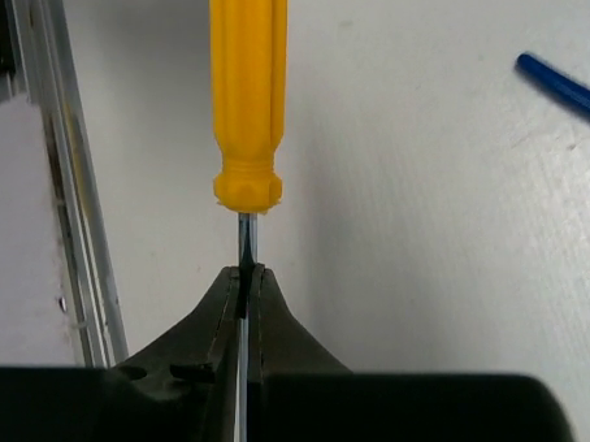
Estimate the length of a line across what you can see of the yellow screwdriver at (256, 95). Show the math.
Physical span ≈ 1.7 cm
Edge pixels: (212, 95), (283, 95)
Span in the image = 283 - 212 = 71 px
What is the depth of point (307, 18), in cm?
30.7
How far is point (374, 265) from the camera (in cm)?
28.5
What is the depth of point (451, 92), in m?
0.272
